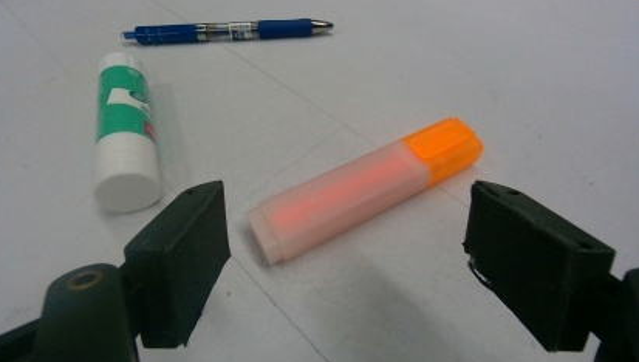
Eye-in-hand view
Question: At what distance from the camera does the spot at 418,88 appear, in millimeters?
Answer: Somewhere near 211 mm.

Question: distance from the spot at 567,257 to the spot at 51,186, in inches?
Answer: Looks like 8.0 in.

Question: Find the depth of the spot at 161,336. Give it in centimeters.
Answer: 6.7 cm.

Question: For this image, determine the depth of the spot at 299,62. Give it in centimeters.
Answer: Estimated at 22.7 cm.

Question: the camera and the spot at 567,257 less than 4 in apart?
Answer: Yes.

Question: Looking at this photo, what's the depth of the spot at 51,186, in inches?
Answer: About 6.3 in.

